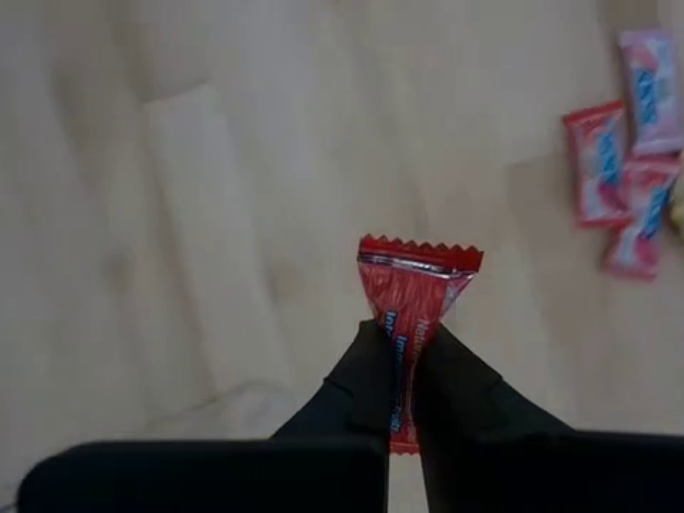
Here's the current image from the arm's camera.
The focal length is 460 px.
1. How far does the camera sit from pixel x=680, y=349, in millimeters? A rough figure will do.
around 239 mm
2. Looking at this photo, would you say pixel x=593, y=231 is nearer to the camera than pixel x=413, y=312?
no
3. What's the camera's distance to pixel x=260, y=120, in millimeters? A rough figure will do.
around 254 mm
4. From where this photo was taken, how far away is pixel x=470, y=329, in millimeters? A rough figure will do.
around 250 mm
5. I want to know how far pixel x=593, y=231 is from pixel x=680, y=349. Measure in millimeters. A rough figure will do.
around 77 mm
6. Find out if pixel x=646, y=137 is farther than 180 mm from the camera
yes
